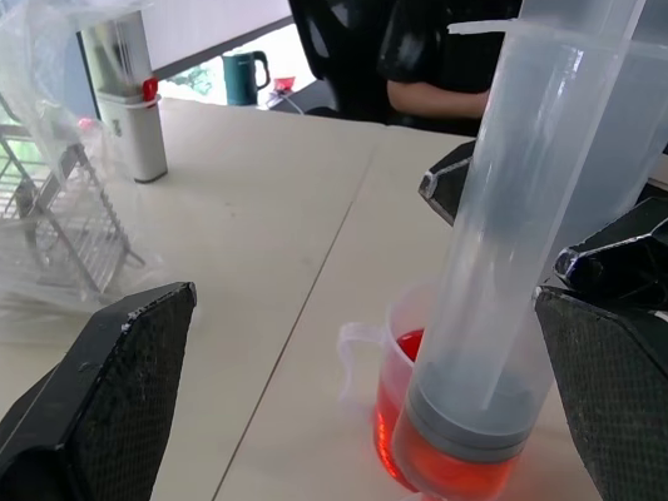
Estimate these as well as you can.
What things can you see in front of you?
I can see a large clear syringe, a clear plastic cup of red liquid, a wire rack in a plastic bag, a white container, a dark mug and part of a person at a pale table.
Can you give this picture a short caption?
Large syringe and red liquid on a table
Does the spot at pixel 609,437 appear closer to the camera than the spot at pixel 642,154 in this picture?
Yes.
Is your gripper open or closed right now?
My gripper looks open, with its black fingers spread wide apart.
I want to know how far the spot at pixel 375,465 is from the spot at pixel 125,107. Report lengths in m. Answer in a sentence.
The straight-line distance between the spot at pixel 375,465 and the spot at pixel 125,107 is 0.439 m.
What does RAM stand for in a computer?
RAM stands for random-access memory.
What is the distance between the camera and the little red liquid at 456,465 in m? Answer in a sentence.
From the viewpoint of this photo, the little red liquid at 456,465 is 0.171 m away.
